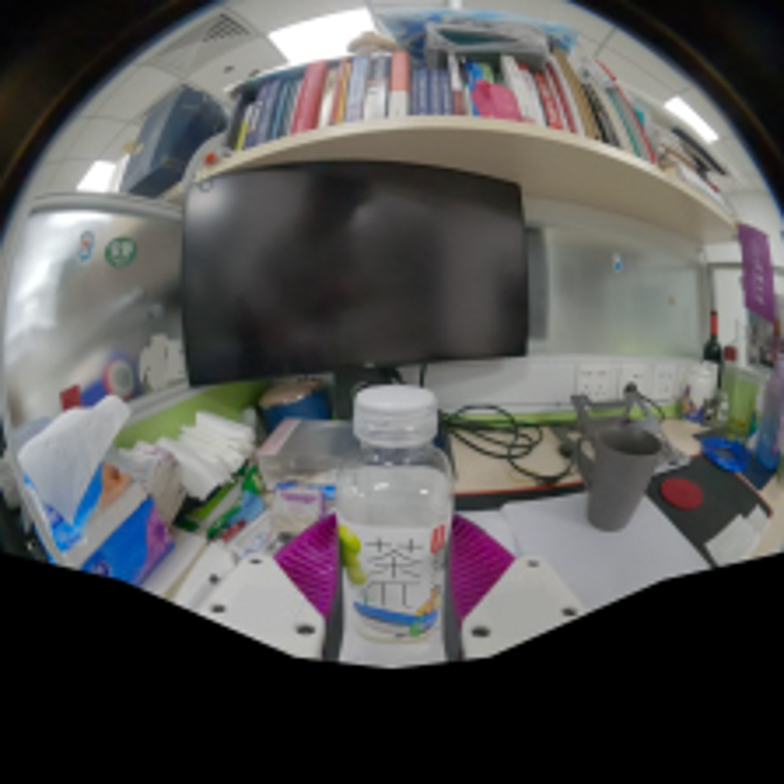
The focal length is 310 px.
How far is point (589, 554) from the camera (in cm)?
22.1
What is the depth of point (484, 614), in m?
0.064
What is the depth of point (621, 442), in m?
0.274
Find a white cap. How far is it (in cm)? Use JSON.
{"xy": [397, 414], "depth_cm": 10.1}
